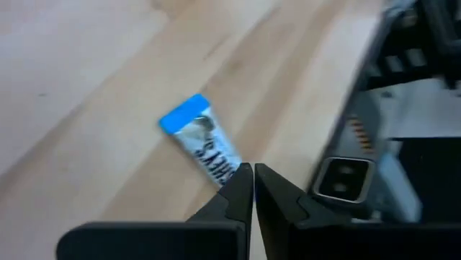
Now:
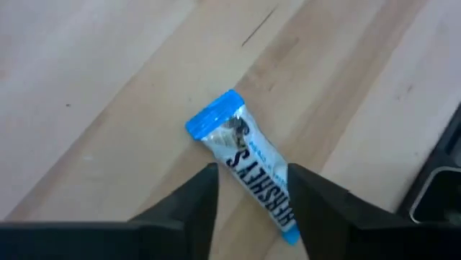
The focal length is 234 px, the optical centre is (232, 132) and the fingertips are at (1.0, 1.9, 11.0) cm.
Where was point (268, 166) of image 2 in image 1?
[228, 155]
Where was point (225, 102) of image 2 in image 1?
[193, 104]
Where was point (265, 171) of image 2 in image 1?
[226, 159]
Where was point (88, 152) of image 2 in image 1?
[62, 144]
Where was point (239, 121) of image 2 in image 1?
[206, 119]
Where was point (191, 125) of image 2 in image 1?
[165, 120]
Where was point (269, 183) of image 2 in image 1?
[228, 168]
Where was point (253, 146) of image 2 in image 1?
[216, 140]
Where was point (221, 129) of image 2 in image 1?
[192, 125]
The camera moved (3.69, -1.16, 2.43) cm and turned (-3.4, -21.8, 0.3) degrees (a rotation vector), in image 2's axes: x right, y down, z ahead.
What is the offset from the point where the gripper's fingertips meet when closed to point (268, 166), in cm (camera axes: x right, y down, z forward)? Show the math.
Match in image 1: (228, 155)
Lens distortion: small
With the camera's turn undone = (228, 155) rotated by (3.4, 21.8, -0.3) degrees = (321, 142)
Parallax in x = 321 - 268 = 53 px
Pixels from centre = 321 - 232 = 89 px
Depth = (focal length · move right - pixels from centre · move ahead) / parallax = (234 · 3.69 - 89 · 2.43) / 53 = (863.46 - 216.27) / 53 = 647.19 / 53 = 12.2 cm
Right of the camera = (x - centre x) · depth / focal length = (268 - 232) · 12.2 / 234 = 1.9 cm
Down from the camera = (y - centre y) · depth / focal length = (166 - 132) · 12.2 / 234 = 1.8 cm
Offset = (right, down, depth) - fingertips = (1.9, 1.8, 12.2) - (1.0, 1.9, 11.0) = (0.9, -0.1, 1.2) cm
Between the fingers? maybe
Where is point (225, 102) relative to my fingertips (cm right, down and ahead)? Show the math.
Match in image 1: (193, 104)
Lens distortion: small
With the camera's turn undone = (193, 104) rotated by (3.4, 21.8, -0.3) degrees = (283, 89)
Parallax in x = 283 - 225 = 58 px
Pixels from centre = 283 - 232 = 51 px
Depth = (focal length · move right - pixels from centre · move ahead) / parallax = (234 · 3.69 - 51 · 2.43) / 58 = (863.46 - 123.93) / 58 = 739.53 / 58 = 12.8 cm
Right of the camera = (x - centre x) · depth / focal length = (225 - 232) · 12.8 / 234 = -0.4 cm
Down from the camera = (y - centre y) · depth / focal length = (102 - 132) · 12.8 / 234 = -1.6 cm
Offset = (right, down, depth) - fingertips = (-0.4, -1.6, 12.8) - (1.0, 1.9, 11.0) = (-1.4, -3.5, 1.8) cm
Between the fingers? no
